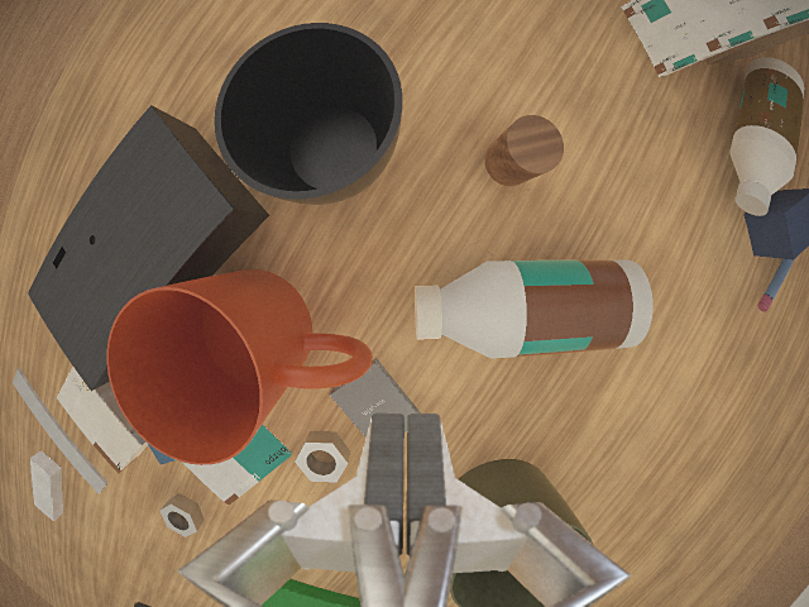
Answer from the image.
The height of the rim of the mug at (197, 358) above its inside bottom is 10 cm.
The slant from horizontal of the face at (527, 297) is 22 degrees.
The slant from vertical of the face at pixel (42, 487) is 90 degrees.
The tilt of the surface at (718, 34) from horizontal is 62 degrees.
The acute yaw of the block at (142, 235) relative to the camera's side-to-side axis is 41 degrees.
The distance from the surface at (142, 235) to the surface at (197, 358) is 9 cm.
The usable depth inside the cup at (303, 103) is 8 cm.
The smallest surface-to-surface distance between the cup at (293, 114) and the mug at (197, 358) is 5 cm.
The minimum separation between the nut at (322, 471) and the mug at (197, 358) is 4 cm.
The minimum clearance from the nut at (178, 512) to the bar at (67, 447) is 7 cm.
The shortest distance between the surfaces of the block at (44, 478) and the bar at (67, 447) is 3 cm.
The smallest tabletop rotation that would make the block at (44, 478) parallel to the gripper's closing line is 64 degrees.
